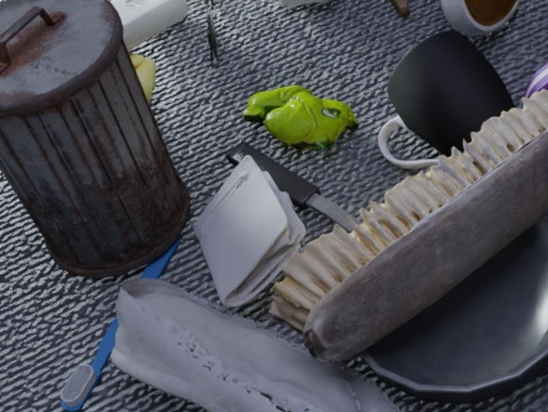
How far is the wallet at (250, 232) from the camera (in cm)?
88.8
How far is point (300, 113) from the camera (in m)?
0.973
